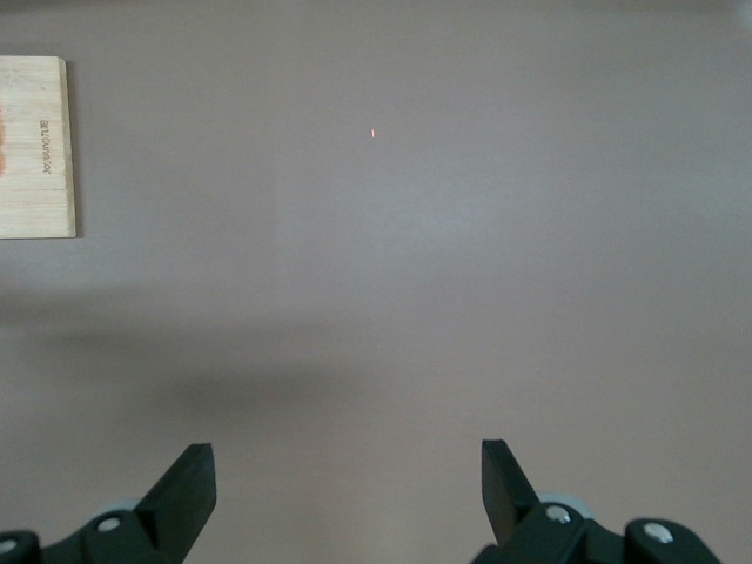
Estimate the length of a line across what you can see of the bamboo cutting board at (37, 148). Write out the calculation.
True span: about 24.3 cm
Edge pixels: (37, 56), (37, 237)
Span in pixels = 237 - 56 = 181 px
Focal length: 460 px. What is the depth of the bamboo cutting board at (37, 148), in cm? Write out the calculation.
Depth = focal length * true span / span in pixels = 460 * 24.3 / 181 = 61.8 cm
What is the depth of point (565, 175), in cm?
65.7
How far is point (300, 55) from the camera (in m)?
0.632
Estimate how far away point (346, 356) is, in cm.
66.2
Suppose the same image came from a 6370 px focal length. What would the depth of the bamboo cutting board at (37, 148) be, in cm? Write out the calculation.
Depth = focal length * true span / span in pixels = 6370 * 24.3 / 181 = 855.2 cm
